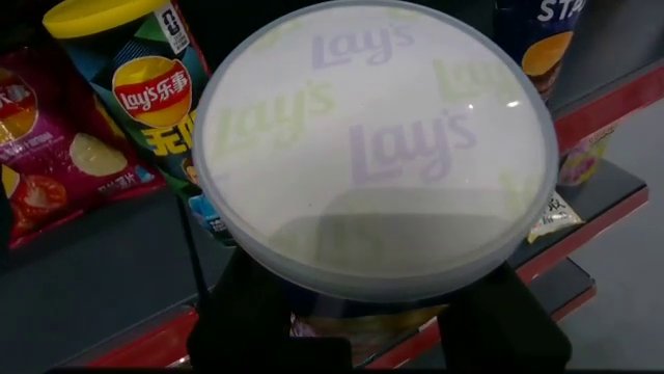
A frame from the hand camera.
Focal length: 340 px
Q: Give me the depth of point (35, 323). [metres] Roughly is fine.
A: Its depth is about 0.30 m.
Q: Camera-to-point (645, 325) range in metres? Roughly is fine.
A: It's 1.07 m away.
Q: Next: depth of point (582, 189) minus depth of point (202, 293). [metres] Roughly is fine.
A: Point (582, 189) sits 0.51 m further back.
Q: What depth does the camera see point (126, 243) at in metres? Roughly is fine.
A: Roughly 0.34 m from the viewpoint.
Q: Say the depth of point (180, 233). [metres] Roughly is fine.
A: About 0.34 m from the camera.
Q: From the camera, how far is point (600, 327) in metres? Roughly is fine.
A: It's about 1.09 m away.
